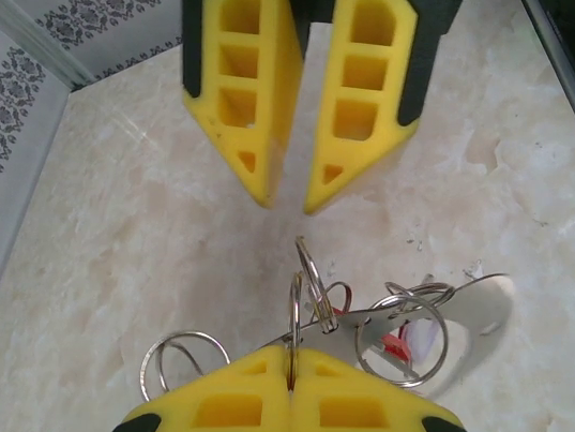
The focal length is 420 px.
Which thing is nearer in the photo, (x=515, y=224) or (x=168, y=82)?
(x=515, y=224)

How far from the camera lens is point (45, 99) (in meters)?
0.765

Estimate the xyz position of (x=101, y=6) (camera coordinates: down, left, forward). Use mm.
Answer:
(-356, 318, 714)

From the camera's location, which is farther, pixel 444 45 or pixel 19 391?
pixel 19 391

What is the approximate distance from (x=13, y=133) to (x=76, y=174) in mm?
170

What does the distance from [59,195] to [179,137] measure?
21.8 centimetres

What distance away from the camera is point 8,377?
1.582 feet

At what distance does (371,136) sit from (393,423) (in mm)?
70

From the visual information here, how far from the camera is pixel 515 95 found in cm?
37.0

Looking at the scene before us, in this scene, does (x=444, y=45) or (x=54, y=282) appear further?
(x=54, y=282)

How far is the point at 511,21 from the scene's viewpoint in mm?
411

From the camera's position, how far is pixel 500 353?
282 millimetres

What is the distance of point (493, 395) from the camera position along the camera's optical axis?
27.2 centimetres

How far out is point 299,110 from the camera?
48.4cm

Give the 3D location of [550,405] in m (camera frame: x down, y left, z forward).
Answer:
(0.117, -0.163, 0.256)

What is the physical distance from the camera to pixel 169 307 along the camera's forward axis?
1.405 ft

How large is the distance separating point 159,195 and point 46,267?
18.8cm

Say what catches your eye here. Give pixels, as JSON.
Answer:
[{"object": "keyring", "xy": [381, 323]}]
